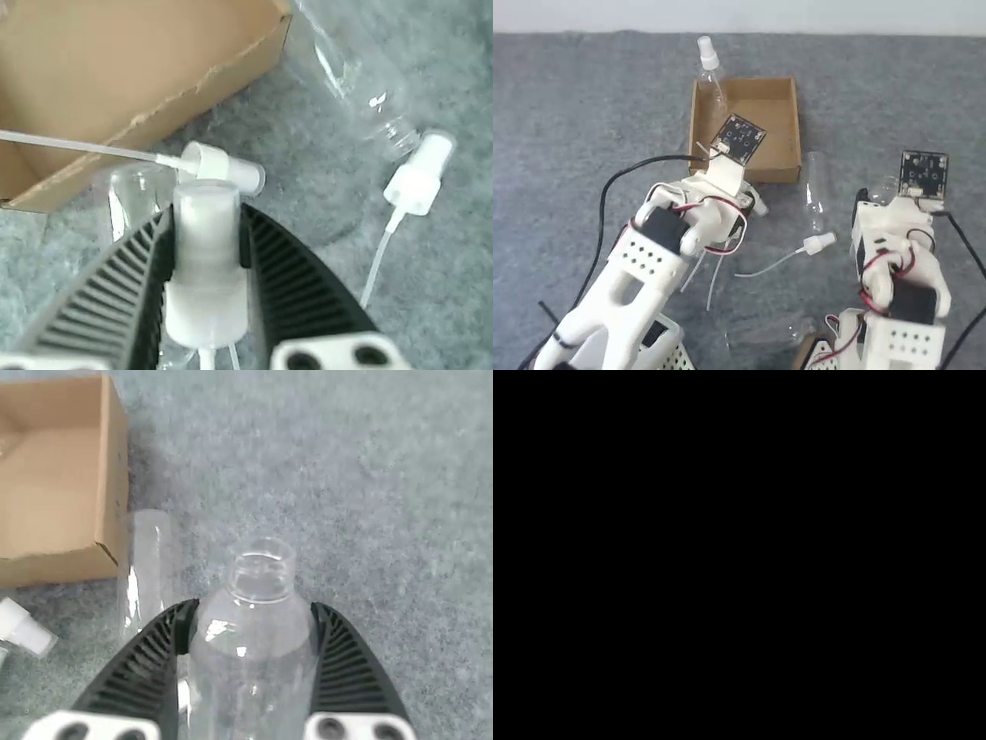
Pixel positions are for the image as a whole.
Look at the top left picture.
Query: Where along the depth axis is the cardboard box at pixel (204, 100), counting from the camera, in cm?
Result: 21.1 cm from the camera.
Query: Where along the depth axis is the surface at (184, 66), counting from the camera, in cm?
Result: 23.8 cm from the camera.
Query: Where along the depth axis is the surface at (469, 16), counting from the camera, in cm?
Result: 24.5 cm from the camera.
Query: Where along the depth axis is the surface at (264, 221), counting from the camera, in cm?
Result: 12.3 cm from the camera.
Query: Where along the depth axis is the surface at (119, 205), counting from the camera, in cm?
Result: 21.2 cm from the camera.
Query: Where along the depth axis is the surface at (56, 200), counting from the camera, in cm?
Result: 20.8 cm from the camera.
